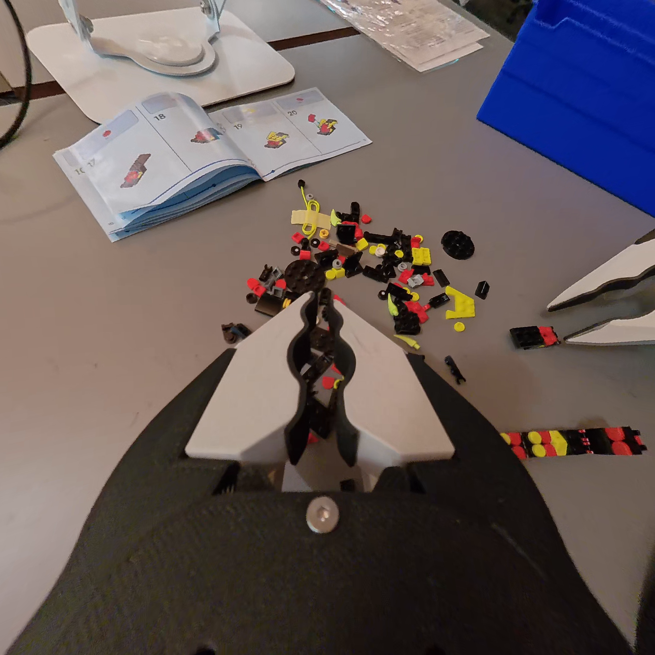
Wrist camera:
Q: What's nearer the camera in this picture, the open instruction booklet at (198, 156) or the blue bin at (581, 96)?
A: The open instruction booklet.
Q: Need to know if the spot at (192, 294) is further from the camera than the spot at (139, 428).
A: Yep.
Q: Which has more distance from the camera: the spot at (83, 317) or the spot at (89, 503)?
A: The spot at (83, 317).
